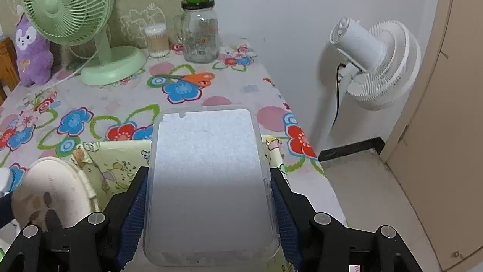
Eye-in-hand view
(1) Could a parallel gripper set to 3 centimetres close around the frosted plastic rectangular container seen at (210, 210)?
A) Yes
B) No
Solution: B) No
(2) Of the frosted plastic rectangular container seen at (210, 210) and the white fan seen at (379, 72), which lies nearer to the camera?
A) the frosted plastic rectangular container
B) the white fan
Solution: A) the frosted plastic rectangular container
